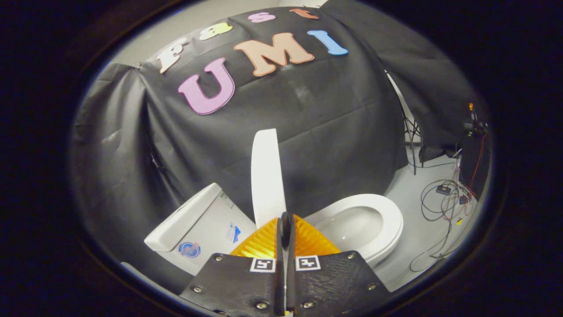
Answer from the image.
closer: the toilet at pixel (x=365, y=224) or pixel (x=252, y=86): toilet at pixel (x=365, y=224)
Euclidean pixel (x=251, y=207)–pixel (x=371, y=215) (centimetres): 63.4
pixel (x=287, y=95) depth (from camera) (centimetres): 67.0
pixel (x=371, y=215) depth estimate (centimetres): 39.8
3D distance between pixel (x=287, y=95) and the toilet at pixel (x=365, y=224) (centimetres): 75.1
nearest to cam (pixel (x=180, y=211)|pixel (x=322, y=200)): pixel (x=180, y=211)
